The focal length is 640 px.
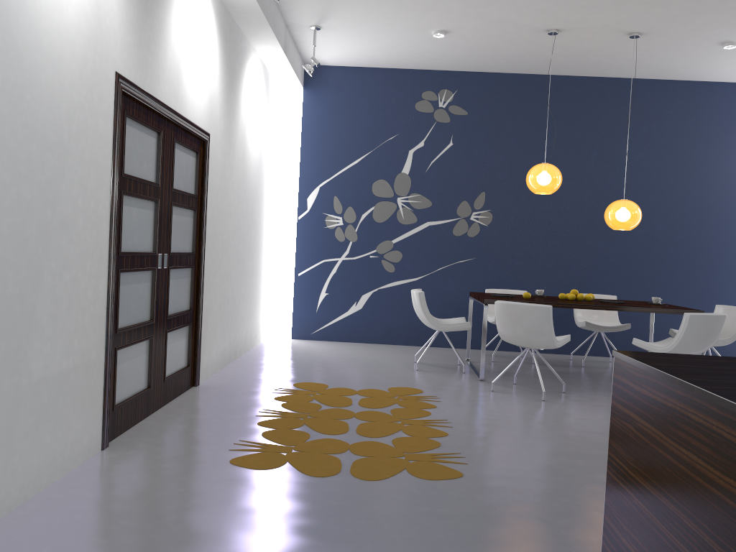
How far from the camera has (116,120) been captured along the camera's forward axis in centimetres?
345

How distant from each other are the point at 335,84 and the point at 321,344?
10.8 feet

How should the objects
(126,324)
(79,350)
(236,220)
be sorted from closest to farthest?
(79,350) → (126,324) → (236,220)

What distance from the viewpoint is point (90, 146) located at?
3184 mm

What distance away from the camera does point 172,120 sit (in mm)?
4310

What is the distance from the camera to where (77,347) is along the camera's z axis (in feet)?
10.4

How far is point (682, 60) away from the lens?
23.4 ft

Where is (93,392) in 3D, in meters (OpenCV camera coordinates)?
(-1.45, 0.62, 3.36)

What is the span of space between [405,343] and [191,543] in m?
5.80

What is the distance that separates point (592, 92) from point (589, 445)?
5.33 m

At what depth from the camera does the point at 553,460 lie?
12.3 ft

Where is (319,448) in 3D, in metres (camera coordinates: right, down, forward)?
(-0.28, 1.01, 3.71)

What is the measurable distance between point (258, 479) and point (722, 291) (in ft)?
22.8

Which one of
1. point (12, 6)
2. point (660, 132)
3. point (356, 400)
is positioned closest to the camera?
point (12, 6)

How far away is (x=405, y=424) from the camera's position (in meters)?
4.36

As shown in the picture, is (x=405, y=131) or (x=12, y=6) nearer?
(x=12, y=6)

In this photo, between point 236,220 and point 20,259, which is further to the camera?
point 236,220

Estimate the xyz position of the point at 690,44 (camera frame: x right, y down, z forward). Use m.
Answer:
(3.36, -2.41, 6.65)

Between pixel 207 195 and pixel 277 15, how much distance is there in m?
2.19

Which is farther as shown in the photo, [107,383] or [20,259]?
[107,383]

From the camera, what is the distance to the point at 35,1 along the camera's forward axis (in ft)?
8.68

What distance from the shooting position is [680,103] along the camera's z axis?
7921 mm

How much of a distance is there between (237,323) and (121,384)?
2707mm
